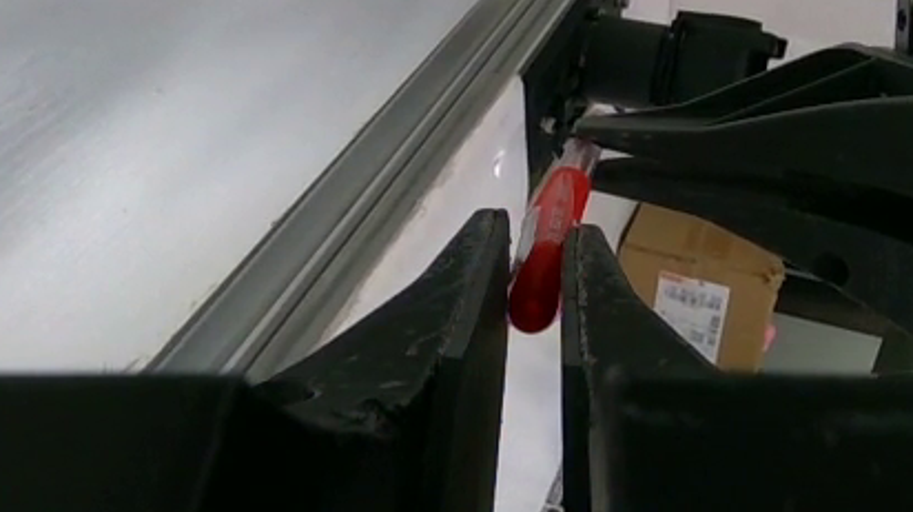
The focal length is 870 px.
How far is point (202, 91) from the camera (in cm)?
26.2
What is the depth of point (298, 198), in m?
0.327
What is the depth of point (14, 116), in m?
0.201
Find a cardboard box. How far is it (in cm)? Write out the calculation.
Location: (694, 273)
Edges: (621, 247), (770, 322)
Size in pixels = √((770 - 621)² + (322 - 247)²) = 167 px
Physical size ≈ 17.0 cm
Depth = focal length × physical size / size in pixels = 870 × 17.0 / 167 = 88.6 cm
